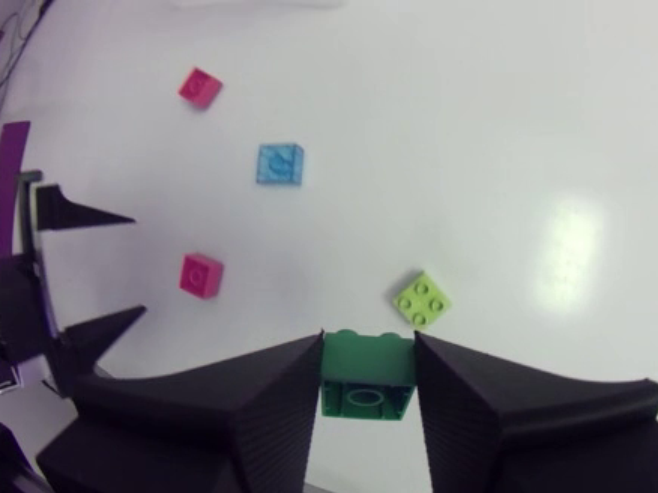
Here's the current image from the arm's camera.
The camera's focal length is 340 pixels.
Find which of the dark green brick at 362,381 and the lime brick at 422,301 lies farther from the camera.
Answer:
The lime brick
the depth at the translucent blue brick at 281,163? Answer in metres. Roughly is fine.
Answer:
0.25m
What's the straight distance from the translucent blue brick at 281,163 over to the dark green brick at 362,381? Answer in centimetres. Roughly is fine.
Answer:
20cm
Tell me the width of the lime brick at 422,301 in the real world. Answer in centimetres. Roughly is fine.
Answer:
3cm
